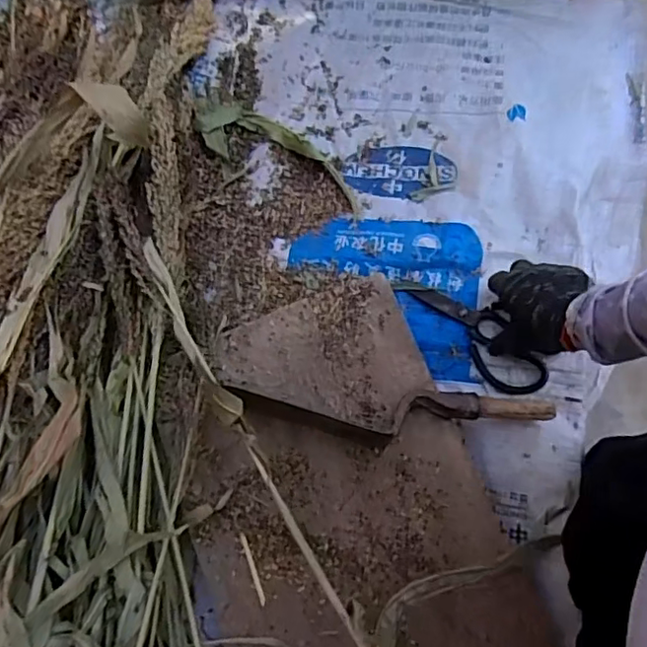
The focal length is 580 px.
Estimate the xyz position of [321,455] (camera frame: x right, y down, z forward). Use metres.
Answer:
(-0.003, 0.142, 0.622)

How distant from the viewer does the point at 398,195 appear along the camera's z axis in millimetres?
734

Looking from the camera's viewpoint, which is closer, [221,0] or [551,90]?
[551,90]

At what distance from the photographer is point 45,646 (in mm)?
519

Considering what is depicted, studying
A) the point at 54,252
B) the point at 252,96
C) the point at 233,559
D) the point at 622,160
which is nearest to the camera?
the point at 233,559

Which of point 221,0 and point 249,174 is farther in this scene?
point 221,0

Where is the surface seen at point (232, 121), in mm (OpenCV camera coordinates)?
(-121, -268, 777)

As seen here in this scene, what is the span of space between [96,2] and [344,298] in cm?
60.8

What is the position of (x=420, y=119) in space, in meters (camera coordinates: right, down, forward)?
(0.125, -0.262, 0.753)

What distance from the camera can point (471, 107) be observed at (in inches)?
29.30

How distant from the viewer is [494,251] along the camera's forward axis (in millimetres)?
705

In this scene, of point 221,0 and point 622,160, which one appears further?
point 221,0

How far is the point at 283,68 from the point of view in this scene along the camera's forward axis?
31.57 inches

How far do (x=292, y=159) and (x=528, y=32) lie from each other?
0.362 meters

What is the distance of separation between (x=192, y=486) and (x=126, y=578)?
11.0 centimetres

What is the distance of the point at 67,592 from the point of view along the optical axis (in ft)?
1.721

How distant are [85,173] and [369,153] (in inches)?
13.81

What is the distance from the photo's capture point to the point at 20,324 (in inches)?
23.63

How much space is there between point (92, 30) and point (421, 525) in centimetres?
80.8

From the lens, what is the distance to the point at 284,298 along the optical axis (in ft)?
2.316

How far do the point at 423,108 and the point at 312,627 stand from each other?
624mm

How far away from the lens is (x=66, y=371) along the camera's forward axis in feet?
2.008

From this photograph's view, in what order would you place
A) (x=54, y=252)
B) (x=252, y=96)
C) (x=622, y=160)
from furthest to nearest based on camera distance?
1. (x=252, y=96)
2. (x=622, y=160)
3. (x=54, y=252)
